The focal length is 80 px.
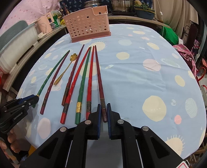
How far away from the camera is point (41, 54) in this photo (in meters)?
0.52

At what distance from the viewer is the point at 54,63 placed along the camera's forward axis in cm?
24.0

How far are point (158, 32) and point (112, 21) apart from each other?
22.52 inches

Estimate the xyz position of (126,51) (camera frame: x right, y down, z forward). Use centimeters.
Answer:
(6.2, -9.9, 20.4)

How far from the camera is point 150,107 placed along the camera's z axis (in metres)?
0.11

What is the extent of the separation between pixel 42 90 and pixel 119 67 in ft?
0.69

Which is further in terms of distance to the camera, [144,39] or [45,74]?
[144,39]

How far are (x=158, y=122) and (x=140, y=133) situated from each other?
70mm

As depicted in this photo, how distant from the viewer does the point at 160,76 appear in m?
0.14

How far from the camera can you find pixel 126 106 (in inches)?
4.85

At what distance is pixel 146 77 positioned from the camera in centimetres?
14.7

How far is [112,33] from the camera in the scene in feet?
0.98

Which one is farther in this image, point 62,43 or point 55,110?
point 62,43

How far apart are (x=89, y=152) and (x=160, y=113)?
12.9 cm

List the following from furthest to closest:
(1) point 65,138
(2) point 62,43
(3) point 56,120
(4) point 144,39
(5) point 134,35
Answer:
(2) point 62,43
(5) point 134,35
(4) point 144,39
(3) point 56,120
(1) point 65,138

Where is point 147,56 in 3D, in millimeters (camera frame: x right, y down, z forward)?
(118, -81, 181)

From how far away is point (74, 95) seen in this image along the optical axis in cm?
15.0

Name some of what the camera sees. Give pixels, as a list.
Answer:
- green bag [169,35]
